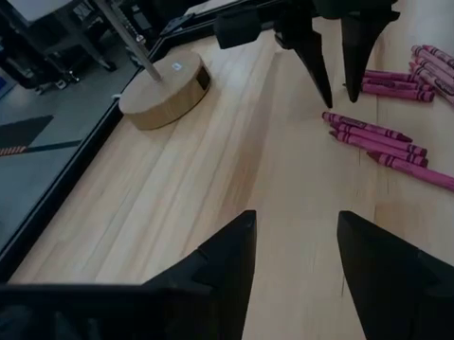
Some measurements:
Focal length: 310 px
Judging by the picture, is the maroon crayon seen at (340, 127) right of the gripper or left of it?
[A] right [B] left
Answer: [A] right
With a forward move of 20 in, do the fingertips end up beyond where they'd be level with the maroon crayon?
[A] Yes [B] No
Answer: [A] Yes
